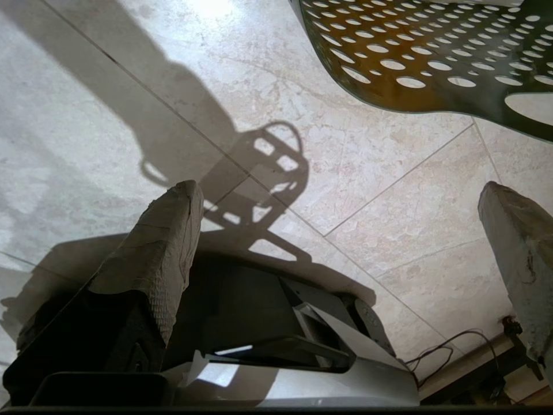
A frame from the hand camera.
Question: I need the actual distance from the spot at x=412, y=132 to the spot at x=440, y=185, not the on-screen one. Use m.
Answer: Around 0.166 m, point to point.

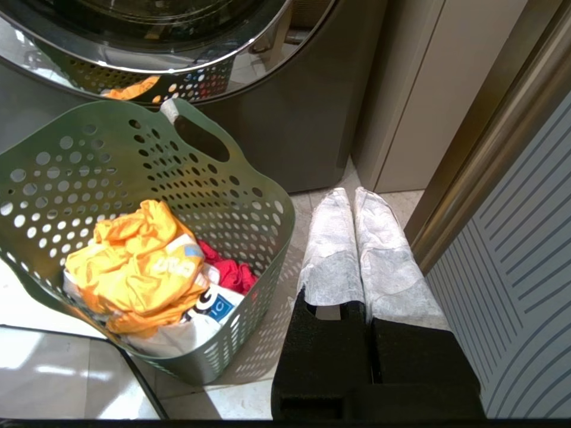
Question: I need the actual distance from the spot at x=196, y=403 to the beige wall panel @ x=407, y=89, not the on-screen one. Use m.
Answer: Around 0.645 m, point to point.

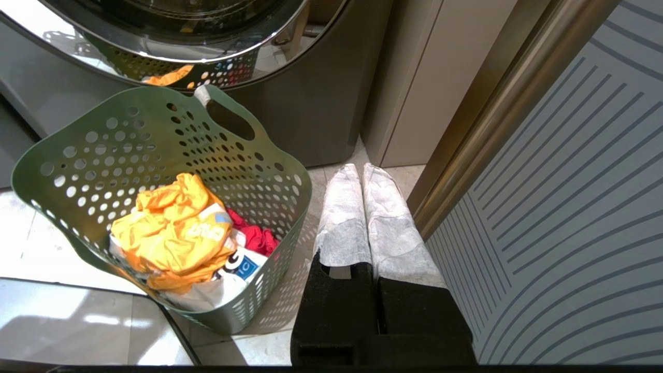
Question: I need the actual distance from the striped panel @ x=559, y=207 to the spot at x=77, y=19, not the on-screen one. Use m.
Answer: Around 0.620 m, point to point.

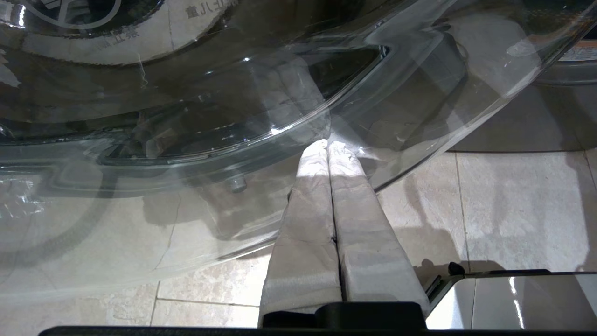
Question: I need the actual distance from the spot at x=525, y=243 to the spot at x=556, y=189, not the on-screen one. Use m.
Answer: Around 0.171 m, point to point.

